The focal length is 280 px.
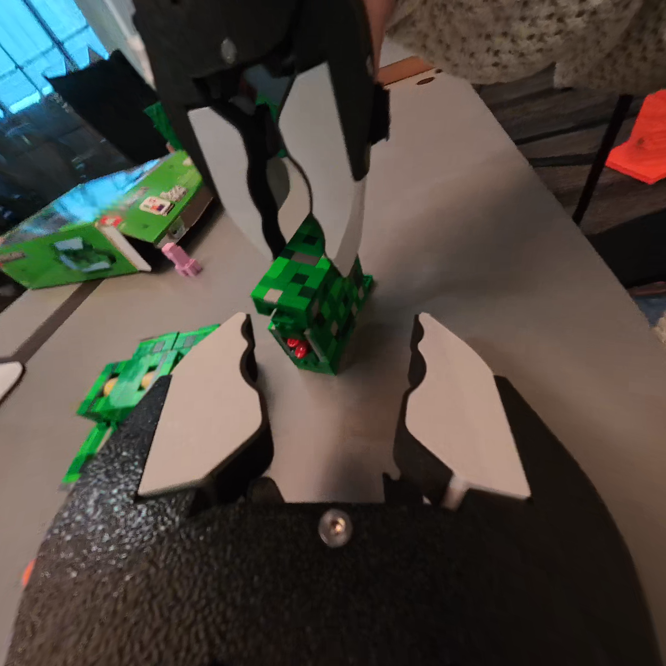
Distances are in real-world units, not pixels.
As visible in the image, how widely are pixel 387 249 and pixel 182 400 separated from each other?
231 millimetres

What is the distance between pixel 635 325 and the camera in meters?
0.157

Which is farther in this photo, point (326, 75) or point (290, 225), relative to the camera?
point (290, 225)

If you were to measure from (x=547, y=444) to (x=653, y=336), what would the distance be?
149 mm

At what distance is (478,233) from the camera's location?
0.794 ft

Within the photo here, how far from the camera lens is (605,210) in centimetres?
119.2

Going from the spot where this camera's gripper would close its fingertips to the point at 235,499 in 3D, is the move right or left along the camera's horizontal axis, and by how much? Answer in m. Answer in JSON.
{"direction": "left", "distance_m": 0.025}

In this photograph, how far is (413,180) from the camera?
1.091 ft

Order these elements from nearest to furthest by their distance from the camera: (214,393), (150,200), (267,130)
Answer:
(214,393) < (267,130) < (150,200)

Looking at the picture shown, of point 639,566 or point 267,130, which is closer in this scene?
point 639,566

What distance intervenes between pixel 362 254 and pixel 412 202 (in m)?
0.092

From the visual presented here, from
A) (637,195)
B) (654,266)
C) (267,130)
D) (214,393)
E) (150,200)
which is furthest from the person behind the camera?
(637,195)

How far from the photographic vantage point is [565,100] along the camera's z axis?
1.889m

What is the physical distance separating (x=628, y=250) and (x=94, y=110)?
1547 mm

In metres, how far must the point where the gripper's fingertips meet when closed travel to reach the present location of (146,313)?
0.277

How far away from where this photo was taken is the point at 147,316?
31.4cm

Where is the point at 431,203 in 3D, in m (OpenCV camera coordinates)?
(0.103, -0.136, 0.292)

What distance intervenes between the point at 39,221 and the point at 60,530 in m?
0.582

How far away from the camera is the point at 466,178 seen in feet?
0.985

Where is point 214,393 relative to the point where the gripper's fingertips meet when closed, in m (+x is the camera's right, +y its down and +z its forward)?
(-0.035, 0.027, -0.063)

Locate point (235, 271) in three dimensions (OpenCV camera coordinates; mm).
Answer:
(-112, -70, 321)

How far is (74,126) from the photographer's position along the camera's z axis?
2.823 metres

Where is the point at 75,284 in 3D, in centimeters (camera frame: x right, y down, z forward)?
(-40.3, -7.6, 43.6)

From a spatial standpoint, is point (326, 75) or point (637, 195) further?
point (637, 195)

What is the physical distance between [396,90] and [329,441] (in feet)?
2.370

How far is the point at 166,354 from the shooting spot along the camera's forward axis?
160 mm

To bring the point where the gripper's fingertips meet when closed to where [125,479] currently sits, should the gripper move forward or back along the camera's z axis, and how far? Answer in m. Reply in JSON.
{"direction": "back", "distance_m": 0.084}
